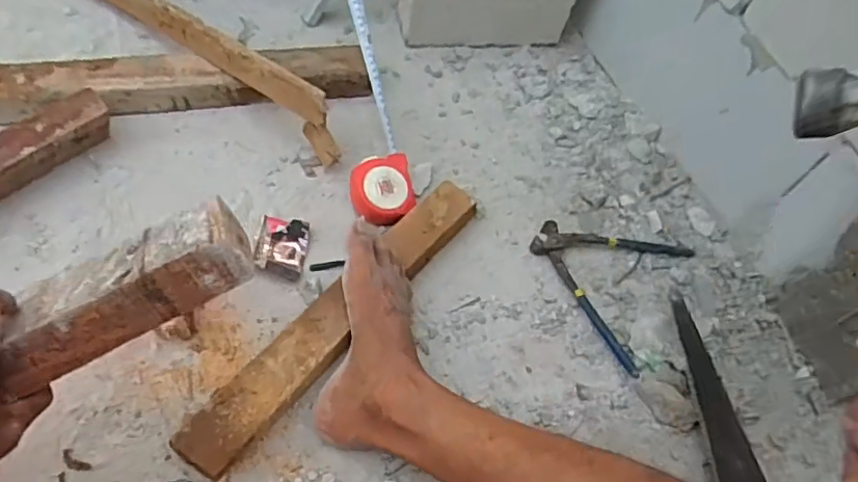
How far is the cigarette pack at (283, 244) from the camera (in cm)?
67.0
